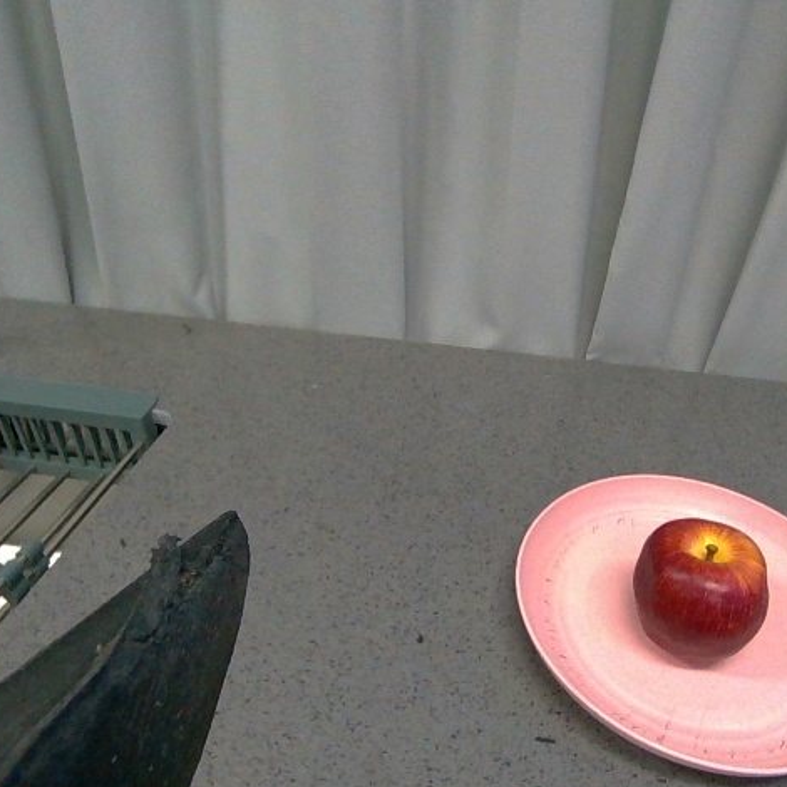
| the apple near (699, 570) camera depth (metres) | 0.373 |
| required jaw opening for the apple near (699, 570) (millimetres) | 73 |
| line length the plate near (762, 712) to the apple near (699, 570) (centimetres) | 9.2 |
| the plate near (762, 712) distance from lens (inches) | 14.9 |
